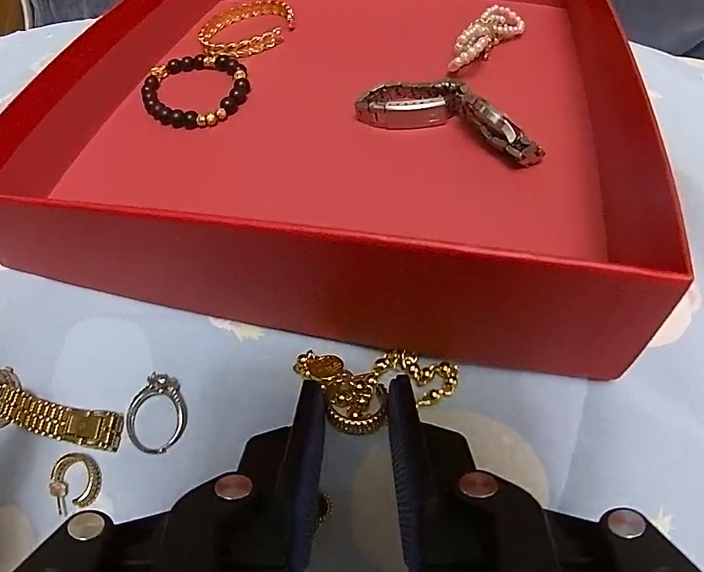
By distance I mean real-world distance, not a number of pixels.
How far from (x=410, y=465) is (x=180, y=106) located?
8.10 inches

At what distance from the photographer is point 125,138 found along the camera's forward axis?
8.43 inches

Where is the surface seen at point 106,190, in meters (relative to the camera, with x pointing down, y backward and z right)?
(-0.041, -0.195, -0.109)

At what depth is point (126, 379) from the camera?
145mm

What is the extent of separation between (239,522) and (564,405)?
9.3 centimetres

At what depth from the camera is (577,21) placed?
0.687 feet

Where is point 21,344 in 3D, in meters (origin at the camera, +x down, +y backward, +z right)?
(0.024, -0.156, -0.127)

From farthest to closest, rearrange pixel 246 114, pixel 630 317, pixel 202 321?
pixel 246 114 → pixel 202 321 → pixel 630 317

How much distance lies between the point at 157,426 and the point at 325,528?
59 mm

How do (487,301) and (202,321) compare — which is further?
(202,321)

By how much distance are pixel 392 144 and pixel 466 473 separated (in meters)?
0.138

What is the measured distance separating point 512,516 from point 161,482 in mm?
98

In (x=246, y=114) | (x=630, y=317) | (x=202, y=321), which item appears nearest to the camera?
(x=630, y=317)

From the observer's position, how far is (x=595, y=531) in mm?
69

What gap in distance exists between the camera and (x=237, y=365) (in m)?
0.143

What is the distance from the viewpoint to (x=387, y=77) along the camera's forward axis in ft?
0.703

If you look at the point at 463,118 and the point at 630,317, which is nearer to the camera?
the point at 630,317

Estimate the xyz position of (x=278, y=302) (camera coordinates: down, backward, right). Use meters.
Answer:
(0.005, -0.131, -0.020)

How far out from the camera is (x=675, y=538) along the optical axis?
0.097 meters

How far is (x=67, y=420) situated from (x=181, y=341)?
0.160 feet

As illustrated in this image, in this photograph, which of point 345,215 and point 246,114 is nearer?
point 345,215

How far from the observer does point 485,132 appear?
0.565ft

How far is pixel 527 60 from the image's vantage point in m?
0.212
